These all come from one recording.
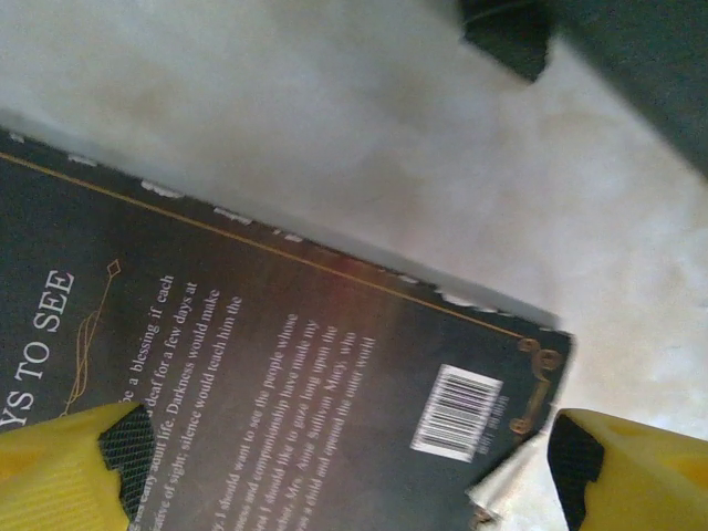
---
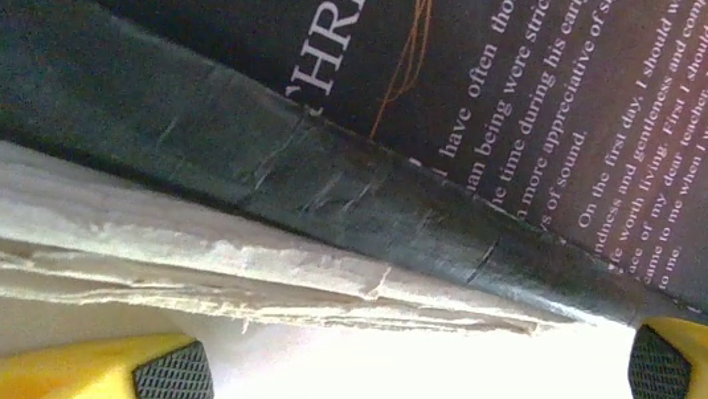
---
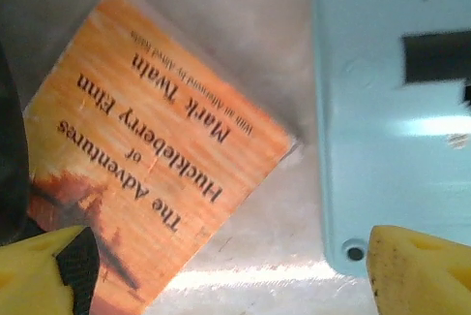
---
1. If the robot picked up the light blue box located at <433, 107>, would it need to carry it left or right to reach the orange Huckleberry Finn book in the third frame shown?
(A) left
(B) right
(A)
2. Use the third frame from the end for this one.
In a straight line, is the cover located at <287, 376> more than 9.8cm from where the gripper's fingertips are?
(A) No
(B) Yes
(A)
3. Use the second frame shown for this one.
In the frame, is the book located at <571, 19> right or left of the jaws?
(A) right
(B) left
(A)
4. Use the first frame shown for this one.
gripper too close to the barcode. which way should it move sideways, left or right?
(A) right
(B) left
(B)
